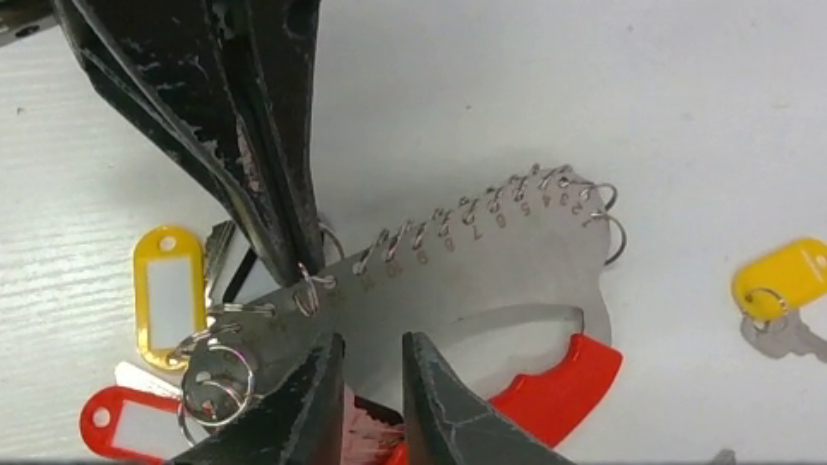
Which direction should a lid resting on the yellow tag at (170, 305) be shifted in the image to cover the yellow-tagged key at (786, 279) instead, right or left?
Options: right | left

right

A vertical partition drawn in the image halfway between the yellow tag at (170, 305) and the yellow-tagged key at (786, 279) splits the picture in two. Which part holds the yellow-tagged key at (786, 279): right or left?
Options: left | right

right

